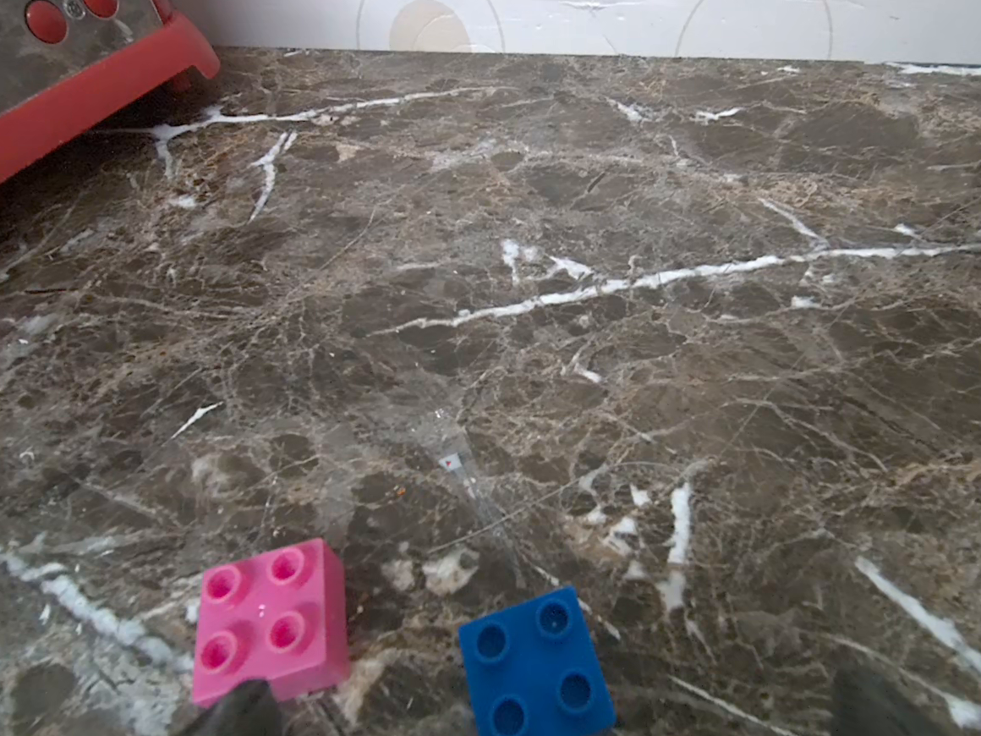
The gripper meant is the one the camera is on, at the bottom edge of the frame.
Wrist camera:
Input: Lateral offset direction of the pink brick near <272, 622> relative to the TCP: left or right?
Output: left
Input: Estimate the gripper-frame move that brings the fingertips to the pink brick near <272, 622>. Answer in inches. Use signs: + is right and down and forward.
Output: [-2.8, 1.0, 1.5]
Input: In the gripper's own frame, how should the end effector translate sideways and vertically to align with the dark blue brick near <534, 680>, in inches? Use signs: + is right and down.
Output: [-0.2, 1.3]
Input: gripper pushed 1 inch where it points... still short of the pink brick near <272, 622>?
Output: yep
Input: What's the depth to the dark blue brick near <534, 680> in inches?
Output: 5.4
